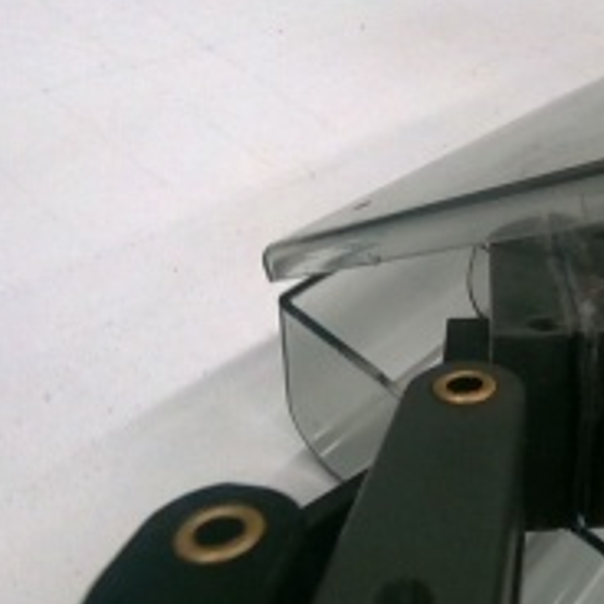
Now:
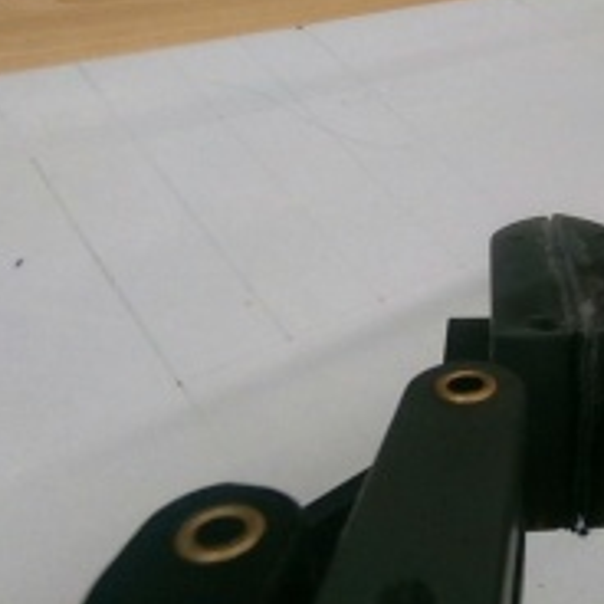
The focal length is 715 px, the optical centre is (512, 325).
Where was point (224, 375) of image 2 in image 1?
out of view
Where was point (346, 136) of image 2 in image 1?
out of view
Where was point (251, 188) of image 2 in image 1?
out of view
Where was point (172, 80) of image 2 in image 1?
out of view
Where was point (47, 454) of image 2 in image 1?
out of view
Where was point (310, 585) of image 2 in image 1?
on the gripper
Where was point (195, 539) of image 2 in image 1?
on the gripper
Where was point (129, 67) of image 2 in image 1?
out of view
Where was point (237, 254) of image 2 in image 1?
out of view
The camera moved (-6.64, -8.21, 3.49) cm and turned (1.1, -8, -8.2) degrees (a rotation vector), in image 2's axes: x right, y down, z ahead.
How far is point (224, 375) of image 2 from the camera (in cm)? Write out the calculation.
Match in image 1: out of view, so can't triangulate
Depth ≈ 18.4 cm
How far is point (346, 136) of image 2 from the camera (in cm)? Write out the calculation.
Match in image 1: out of view, so can't triangulate
Depth ≈ 26.4 cm
